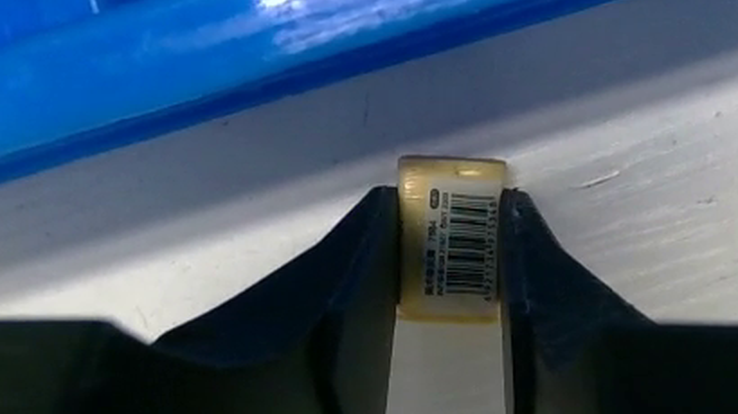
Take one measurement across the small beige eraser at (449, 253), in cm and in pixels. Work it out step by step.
Actual size ≈ 3.2 cm
Opposite edges: (447, 321), (453, 159)
Size in pixels = √((453 − 447)² + (321 − 159)²) = 162 px
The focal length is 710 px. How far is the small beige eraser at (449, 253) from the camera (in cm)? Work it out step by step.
Depth = focal length × actual size ÷ size in pixels = 710 × 3.2 ÷ 162 = 14.0 cm
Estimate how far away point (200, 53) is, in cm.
6.7
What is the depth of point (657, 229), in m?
0.153
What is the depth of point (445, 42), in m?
0.141
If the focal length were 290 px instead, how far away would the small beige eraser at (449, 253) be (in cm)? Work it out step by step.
Depth = focal length × actual size ÷ size in pixels = 290 × 3.2 ÷ 162 = 5.7 cm
